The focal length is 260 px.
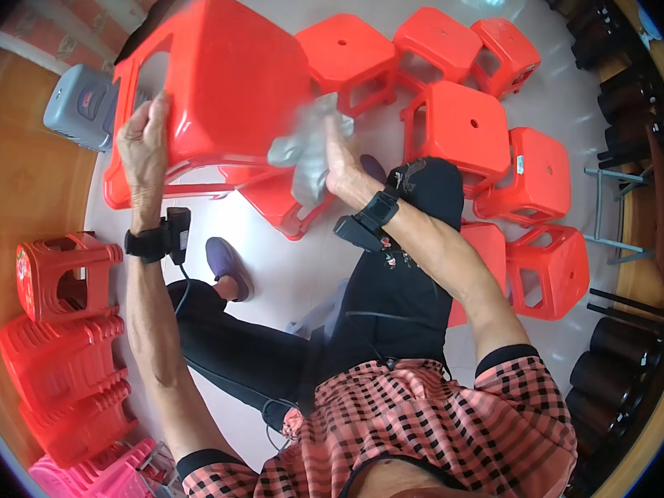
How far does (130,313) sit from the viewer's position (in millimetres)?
212

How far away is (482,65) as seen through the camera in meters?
0.791

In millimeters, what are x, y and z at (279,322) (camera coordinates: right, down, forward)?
(-182, 254, 840)

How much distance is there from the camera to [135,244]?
0.676 feet

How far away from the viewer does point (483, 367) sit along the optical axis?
0.729 ft

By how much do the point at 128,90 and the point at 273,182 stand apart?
35.9cm

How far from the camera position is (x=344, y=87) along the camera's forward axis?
598 millimetres

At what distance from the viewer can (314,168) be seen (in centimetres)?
35.5

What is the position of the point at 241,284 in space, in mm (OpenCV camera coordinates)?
(-296, 117, 791)

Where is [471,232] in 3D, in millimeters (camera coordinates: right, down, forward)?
(344, -36, 557)

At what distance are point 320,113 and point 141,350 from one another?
15.25 inches

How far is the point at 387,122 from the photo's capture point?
85.1 centimetres

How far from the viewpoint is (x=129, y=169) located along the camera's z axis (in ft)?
0.623

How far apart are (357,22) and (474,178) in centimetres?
63.5

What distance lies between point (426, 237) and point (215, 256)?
28.48 inches

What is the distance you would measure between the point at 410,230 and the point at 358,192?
0.085 m

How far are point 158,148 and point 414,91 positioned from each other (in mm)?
883

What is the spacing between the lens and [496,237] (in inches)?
21.36
